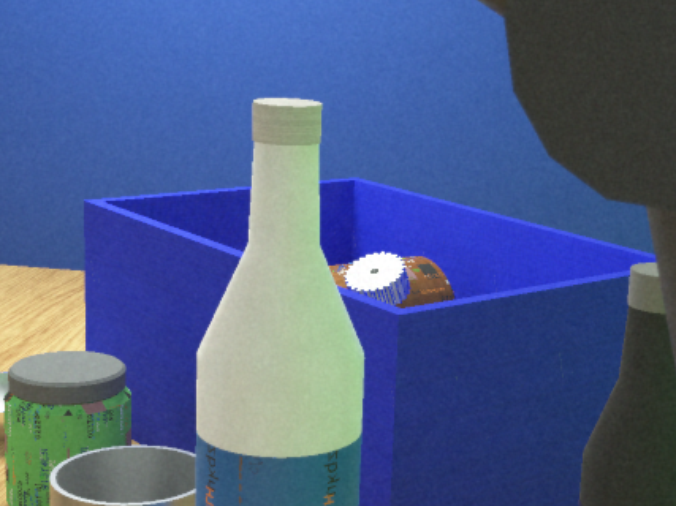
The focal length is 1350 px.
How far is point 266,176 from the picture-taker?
23.35 inches

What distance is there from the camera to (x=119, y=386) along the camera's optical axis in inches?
34.83

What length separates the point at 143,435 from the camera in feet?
3.338

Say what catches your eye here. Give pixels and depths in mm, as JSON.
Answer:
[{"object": "gear", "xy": [379, 279], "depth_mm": 949}, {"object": "bottle", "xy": [638, 505], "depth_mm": 611}]

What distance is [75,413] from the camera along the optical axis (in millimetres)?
862

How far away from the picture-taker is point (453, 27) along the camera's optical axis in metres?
1.415

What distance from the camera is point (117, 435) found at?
884 mm

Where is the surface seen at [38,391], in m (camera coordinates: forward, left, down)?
(0.861, 0.185, 0.086)

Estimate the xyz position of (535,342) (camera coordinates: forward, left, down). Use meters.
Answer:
(0.829, -0.122, 0.055)

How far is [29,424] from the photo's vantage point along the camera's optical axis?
2.838 ft

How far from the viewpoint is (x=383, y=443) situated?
78.0 centimetres
